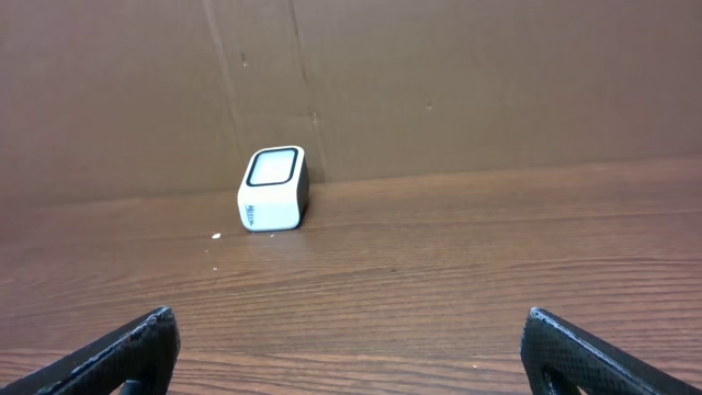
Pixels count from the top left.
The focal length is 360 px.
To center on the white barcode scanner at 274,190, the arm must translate left.
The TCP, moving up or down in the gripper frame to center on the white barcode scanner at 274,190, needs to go 13.0 cm down.
